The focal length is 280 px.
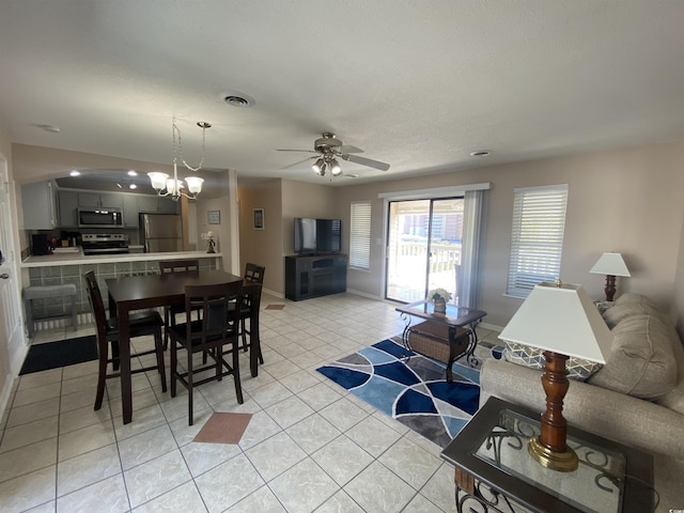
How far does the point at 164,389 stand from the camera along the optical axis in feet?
8.20

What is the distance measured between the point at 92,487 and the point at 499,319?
180 inches

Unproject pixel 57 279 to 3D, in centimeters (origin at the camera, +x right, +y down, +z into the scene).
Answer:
(-378, 30, 376)

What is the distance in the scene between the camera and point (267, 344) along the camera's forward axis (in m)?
3.56

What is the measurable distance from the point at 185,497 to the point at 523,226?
443cm

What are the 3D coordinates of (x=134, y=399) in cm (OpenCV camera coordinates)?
(-176, 121, 240)

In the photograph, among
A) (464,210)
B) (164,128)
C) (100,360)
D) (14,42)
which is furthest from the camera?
(464,210)

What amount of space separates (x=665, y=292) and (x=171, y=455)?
4.66 m

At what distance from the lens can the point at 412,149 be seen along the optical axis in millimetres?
3297

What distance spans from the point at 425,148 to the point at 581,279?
2.49m

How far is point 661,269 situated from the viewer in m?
2.94

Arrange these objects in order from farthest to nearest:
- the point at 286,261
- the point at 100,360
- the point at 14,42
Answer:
the point at 286,261
the point at 100,360
the point at 14,42

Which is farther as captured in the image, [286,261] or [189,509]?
[286,261]

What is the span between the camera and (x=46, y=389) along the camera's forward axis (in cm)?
248

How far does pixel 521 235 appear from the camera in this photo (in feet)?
12.8

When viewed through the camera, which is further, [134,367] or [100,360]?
[134,367]

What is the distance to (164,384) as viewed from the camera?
249 cm

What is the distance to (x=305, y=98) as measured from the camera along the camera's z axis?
2020 mm

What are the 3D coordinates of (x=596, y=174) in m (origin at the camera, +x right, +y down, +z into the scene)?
(2.95, -0.95, 3.28)

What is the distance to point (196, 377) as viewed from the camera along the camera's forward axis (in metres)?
2.77

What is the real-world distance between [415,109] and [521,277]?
297cm

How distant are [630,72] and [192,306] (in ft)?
10.7

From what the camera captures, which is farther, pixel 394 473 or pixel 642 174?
pixel 642 174
